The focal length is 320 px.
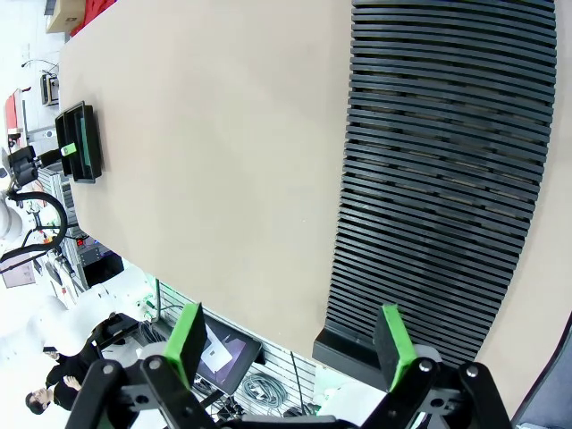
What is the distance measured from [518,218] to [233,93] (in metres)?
0.342

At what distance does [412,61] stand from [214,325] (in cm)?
77.0

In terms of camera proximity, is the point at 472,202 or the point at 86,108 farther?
the point at 86,108

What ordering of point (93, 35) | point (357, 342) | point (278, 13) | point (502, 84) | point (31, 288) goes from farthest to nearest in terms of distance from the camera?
1. point (31, 288)
2. point (93, 35)
3. point (357, 342)
4. point (278, 13)
5. point (502, 84)

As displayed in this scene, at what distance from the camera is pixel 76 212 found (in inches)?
35.21

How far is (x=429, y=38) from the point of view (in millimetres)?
210

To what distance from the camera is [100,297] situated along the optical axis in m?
0.862

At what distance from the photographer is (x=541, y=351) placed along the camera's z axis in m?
0.235

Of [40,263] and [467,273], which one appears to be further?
[40,263]

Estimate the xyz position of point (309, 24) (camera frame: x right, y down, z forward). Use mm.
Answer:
(24, -206, 287)

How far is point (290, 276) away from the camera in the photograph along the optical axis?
41.5cm

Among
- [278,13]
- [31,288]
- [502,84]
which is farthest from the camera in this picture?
[31,288]

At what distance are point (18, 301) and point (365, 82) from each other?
142.18 inches

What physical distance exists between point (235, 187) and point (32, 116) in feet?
11.128

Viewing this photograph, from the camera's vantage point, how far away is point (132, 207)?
0.622 meters

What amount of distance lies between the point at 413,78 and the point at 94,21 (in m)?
0.715

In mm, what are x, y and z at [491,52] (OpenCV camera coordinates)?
(160, -134, 188)

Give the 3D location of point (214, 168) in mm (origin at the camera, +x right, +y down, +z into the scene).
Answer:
(-99, -76, 433)

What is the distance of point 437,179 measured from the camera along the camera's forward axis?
248 mm

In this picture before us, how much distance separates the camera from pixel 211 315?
82.9cm

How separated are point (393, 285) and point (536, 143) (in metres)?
0.190

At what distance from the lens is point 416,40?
8.62 inches
